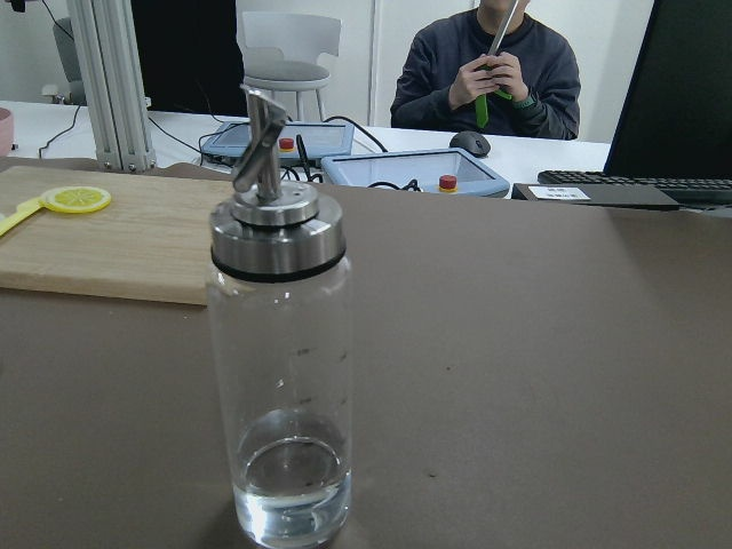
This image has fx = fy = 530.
* **lens-to-point (309, 474) distance:** 23.5 centimeters
* **lens-to-point (252, 247) distance:** 18.6 centimeters
* **lens-to-point (268, 80) distance:** 211.5 centimeters
